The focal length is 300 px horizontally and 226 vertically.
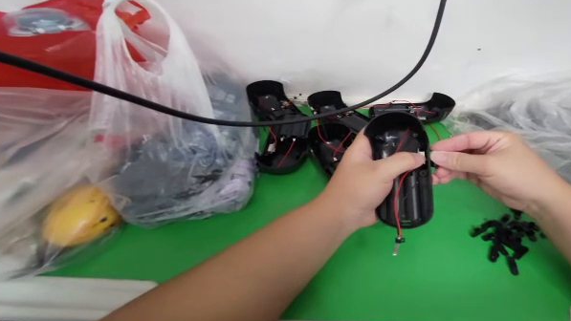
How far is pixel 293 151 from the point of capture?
44.4cm

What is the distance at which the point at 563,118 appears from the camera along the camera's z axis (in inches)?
11.38

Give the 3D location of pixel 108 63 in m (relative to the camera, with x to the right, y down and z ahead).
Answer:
(-0.153, -0.118, 0.320)

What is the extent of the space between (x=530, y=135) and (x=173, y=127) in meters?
0.377

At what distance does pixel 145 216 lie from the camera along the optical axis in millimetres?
381

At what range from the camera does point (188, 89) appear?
1.047 feet

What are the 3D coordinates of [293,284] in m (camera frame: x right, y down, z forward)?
(0.013, 0.129, 0.292)

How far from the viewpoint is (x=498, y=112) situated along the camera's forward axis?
15.12 inches

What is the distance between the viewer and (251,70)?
1.719 feet

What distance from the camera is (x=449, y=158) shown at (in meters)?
0.268

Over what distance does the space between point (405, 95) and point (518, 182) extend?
30.1cm

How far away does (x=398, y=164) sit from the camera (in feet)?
0.877

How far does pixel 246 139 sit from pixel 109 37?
0.628 feet

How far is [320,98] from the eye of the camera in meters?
0.480

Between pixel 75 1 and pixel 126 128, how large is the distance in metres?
0.274

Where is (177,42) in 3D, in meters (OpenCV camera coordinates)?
(-0.097, -0.142, 0.299)
